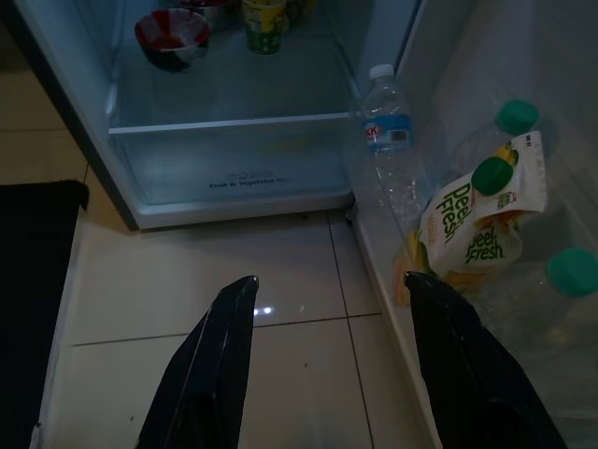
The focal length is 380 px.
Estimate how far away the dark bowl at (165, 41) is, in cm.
62.1
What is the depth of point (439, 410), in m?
0.09
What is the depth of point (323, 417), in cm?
60.2
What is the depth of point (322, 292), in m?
0.72
